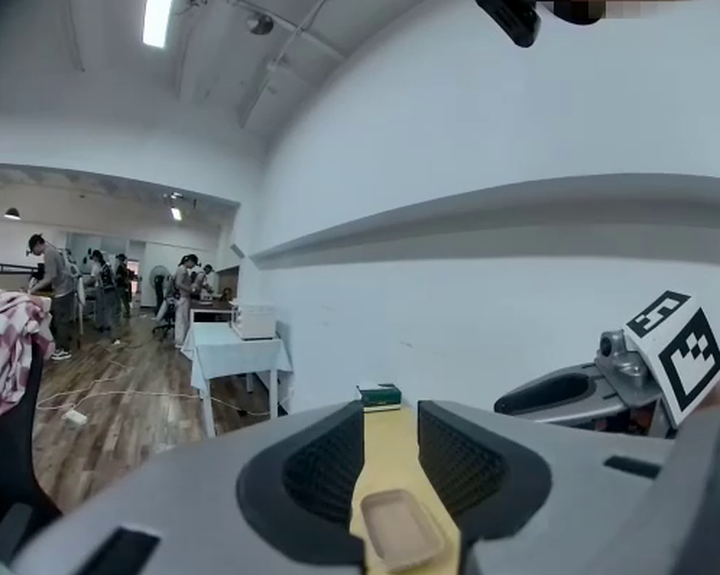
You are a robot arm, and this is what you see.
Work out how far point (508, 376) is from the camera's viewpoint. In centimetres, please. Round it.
~53 cm.
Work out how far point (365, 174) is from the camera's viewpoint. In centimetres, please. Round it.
~89 cm.
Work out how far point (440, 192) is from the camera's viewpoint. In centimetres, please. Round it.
~59 cm.
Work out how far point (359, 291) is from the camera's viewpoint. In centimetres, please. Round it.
~108 cm.
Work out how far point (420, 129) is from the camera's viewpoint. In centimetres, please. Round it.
~68 cm.
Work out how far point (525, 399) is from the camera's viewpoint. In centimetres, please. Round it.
~16 cm.
